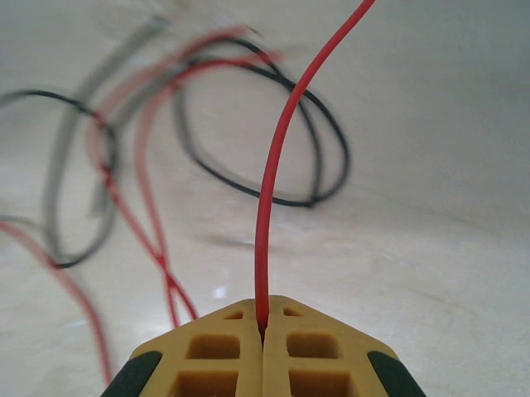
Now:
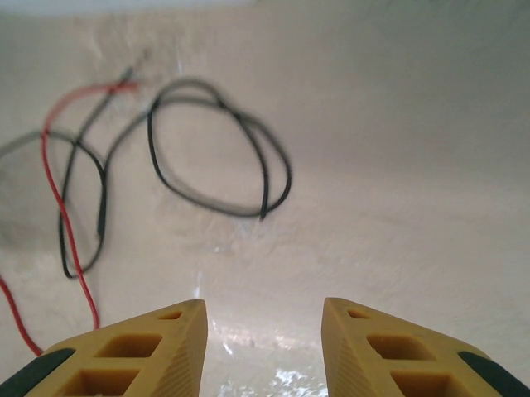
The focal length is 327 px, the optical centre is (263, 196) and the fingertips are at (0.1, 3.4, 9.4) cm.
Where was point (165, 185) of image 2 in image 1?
[192, 161]
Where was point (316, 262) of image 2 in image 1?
[370, 263]
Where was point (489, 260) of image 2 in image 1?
out of view
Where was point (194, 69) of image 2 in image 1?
[238, 23]
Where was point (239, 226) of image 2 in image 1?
[281, 215]
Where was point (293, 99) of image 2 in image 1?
[359, 72]
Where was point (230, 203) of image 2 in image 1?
[272, 187]
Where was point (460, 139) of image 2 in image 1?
out of view
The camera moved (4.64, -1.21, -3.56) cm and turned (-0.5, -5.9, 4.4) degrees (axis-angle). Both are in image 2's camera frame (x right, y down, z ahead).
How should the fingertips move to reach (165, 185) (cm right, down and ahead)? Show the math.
Match in image 1: (192, 161)
Lens distortion: small
Corrected for the turn = (192, 161) rotated by (0.5, 5.9, -4.4) degrees = (224, 163)
Disparity in x = 224 - 165 = 59 px
Pixels from centre = 224 - 263 = -39 px
Depth = (focal length * move right - pixels from centre * move ahead) / disparity = (327 * 4.64 - (-39) * (-3.56)) / 59 = (1517.28 - 138.84) / 59 = 1378.44 / 59 = 23.4 cm
Right of the camera = (x - centre x) * depth / focal length = (165 - 263) * 23.4 / 327 = -7.0 cm
Down from the camera = (y - centre y) * depth / focal length = (185 - 196) * 23.4 / 327 = -0.8 cm
From the fingertips = (right, down, depth) - fingertips = (-7.0, -0.8, 23.4) - (0.1, 3.4, 9.4) = (-7.1, -4.2, 14.0) cm
Between the fingers? no
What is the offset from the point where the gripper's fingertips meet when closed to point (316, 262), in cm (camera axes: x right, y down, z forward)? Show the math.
Match in image 1: (370, 263)
Lens distortion: small
Corrected for the turn = (370, 263) rotated by (0.5, 5.9, -4.4) degrees = (413, 253)
Disparity in x = 413 - 316 = 97 px
Pixels from centre = 413 - 263 = 150 px
Depth = (focal length * move right - pixels from centre * move ahead) / disparity = (327 * 4.64 - 150 * (-3.56)) / 97 = (1517.28 - (-534)) / 97 = 2051.28 / 97 = 21.1 cm
Right of the camera = (x - centre x) * depth / focal length = (316 - 263) * 21.1 / 327 = 3.4 cm
Down from the camera = (y - centre y) * depth / focal length = (262 - 196) * 21.1 / 327 = 4.3 cm
From the fingertips = (right, down, depth) - fingertips = (3.4, 4.3, 21.1) - (0.1, 3.4, 9.4) = (3.3, 0.9, 11.7) cm
Between the fingers? no
